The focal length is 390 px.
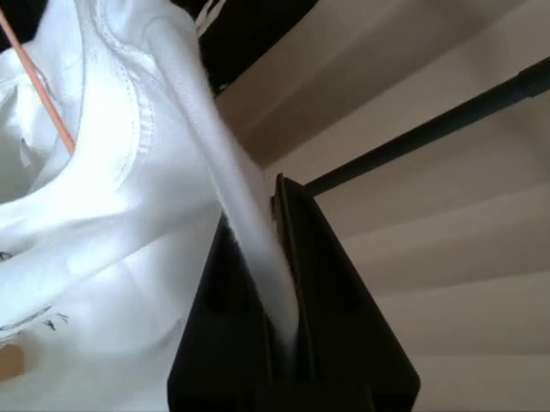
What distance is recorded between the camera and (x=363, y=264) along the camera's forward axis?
0.862 m

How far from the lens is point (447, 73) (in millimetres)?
578

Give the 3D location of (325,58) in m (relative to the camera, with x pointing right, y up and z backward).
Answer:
(0.086, 0.256, -0.680)

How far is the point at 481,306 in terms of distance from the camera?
0.750 meters

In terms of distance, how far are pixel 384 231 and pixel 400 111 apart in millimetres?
245

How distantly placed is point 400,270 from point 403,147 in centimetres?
48.1

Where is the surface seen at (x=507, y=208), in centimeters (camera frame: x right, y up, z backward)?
(35.7, -0.5, -62.8)

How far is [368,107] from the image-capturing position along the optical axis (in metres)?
0.673

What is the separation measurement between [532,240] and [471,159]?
15.7 cm

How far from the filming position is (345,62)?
2.164 feet

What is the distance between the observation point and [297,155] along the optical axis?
32.19 inches

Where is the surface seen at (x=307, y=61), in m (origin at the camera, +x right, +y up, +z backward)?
(0.057, 0.259, -0.705)

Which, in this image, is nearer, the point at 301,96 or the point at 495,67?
the point at 495,67

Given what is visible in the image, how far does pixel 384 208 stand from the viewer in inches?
29.91

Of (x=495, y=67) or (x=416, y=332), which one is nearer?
(x=495, y=67)

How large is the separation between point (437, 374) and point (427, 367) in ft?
0.084

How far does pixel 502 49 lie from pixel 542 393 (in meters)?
0.655

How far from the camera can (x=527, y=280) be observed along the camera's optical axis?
26.53 inches

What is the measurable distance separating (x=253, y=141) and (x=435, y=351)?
0.614 m

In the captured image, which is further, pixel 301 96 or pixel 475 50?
pixel 301 96

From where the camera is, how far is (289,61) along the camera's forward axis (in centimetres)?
72.6
